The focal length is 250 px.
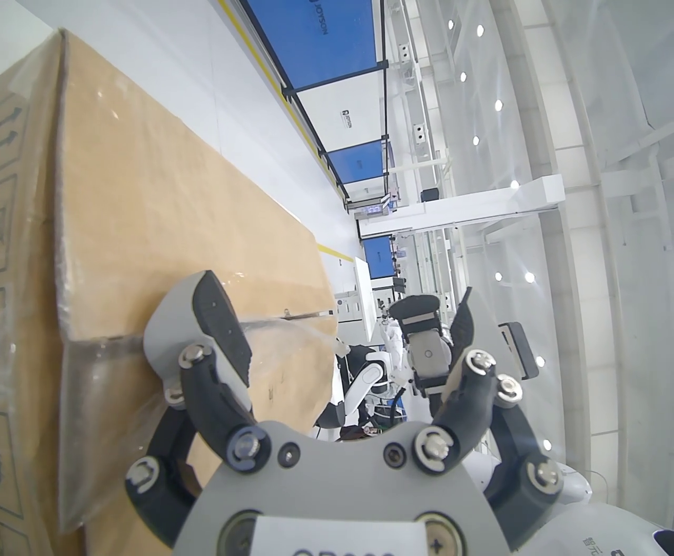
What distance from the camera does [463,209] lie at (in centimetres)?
517.9

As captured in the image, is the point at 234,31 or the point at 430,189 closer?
the point at 234,31

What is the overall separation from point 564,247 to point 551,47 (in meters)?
3.467

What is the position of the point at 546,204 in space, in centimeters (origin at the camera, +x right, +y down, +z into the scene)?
(345.9, -125.3, 411.5)

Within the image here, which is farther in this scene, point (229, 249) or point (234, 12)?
point (234, 12)

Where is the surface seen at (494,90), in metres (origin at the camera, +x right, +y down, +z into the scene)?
(3.015, -3.745, 4.750)

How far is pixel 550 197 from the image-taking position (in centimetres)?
406.5

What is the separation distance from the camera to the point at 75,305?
2.88 inches

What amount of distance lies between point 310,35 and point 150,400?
9.452 feet

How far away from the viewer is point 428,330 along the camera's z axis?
269 mm

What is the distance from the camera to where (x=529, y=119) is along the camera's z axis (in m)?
4.350

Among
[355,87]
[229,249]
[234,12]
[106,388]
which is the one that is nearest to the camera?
[106,388]

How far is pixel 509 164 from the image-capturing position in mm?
4870

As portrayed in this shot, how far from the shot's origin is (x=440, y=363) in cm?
26.5

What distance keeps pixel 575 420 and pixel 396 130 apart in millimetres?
6976

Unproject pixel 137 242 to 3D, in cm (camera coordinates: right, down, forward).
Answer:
(-8.3, -1.4, 9.8)

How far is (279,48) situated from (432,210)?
4.507 m

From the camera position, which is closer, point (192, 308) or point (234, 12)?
point (192, 308)

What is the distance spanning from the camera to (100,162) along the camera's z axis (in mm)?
88

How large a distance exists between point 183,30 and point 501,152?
18.876 ft

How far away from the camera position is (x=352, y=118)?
10.247ft

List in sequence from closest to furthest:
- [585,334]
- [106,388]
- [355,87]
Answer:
[106,388]
[355,87]
[585,334]

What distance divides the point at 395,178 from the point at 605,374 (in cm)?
563.2
